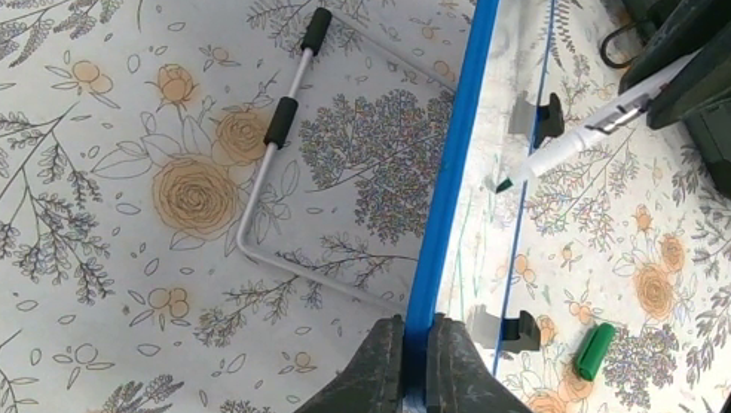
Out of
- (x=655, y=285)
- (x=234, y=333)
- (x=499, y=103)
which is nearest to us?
(x=499, y=103)

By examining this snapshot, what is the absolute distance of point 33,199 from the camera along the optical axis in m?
0.279

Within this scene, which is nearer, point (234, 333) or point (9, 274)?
point (9, 274)

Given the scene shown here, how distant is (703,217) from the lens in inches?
19.68

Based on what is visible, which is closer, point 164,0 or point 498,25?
point 498,25

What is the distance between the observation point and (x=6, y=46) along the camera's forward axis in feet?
0.961

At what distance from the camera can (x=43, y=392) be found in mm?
260

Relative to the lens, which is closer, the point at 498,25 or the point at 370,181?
the point at 498,25

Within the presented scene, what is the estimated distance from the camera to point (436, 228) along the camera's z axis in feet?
0.478

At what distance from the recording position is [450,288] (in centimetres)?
15.3

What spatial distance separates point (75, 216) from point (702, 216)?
1.486ft

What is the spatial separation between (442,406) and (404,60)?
0.326 metres

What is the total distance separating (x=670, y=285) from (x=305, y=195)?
0.293 m

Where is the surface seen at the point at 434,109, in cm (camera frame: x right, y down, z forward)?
(4.3, -5.9, 39.4)

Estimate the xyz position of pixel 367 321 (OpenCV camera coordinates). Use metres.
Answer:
(0.002, 0.060, 0.333)

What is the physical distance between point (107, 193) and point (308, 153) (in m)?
0.100

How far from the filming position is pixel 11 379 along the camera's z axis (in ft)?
0.841

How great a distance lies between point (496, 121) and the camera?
0.200 m

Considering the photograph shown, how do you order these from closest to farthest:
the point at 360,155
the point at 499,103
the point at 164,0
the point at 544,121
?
the point at 499,103
the point at 164,0
the point at 360,155
the point at 544,121

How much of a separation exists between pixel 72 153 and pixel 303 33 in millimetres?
139

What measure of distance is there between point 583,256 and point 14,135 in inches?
12.98

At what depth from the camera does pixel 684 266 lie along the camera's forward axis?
470 mm

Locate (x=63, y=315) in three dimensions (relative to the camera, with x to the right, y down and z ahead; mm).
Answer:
(-123, 45, 271)
